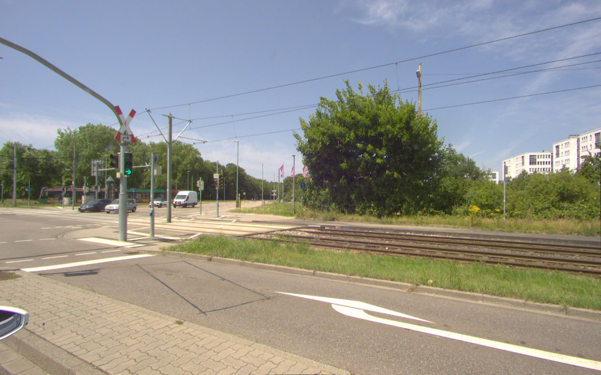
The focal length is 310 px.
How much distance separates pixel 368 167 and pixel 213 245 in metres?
16.8

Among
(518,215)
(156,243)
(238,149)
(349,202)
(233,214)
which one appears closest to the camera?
(156,243)

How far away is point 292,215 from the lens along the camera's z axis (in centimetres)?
2773

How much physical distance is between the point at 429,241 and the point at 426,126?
1091cm

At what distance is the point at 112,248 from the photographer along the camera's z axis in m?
9.69

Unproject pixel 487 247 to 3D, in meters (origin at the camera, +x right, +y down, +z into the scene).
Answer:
(6.88, 1.93, 11.33)

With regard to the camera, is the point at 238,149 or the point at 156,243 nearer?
the point at 156,243

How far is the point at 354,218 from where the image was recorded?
23.5m

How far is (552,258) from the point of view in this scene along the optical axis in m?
8.79

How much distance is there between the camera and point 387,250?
11.1 m

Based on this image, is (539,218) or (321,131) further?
(321,131)

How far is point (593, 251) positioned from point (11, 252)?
18.2 meters

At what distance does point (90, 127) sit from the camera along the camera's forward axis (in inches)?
2994

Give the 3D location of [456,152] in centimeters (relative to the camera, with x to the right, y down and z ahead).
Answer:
(1139, -287, 2247)

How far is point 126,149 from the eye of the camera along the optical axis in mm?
77604

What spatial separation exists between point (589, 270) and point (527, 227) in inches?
426

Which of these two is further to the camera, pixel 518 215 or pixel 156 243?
pixel 518 215

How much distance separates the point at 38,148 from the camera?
226 feet

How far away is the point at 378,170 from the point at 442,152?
455 cm

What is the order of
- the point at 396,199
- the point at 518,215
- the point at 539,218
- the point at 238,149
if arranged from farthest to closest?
the point at 238,149, the point at 396,199, the point at 518,215, the point at 539,218

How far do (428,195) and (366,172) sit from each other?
4.76 m

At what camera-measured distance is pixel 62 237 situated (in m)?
11.9

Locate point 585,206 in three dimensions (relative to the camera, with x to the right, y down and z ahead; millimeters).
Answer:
(15686, 692, 16922)
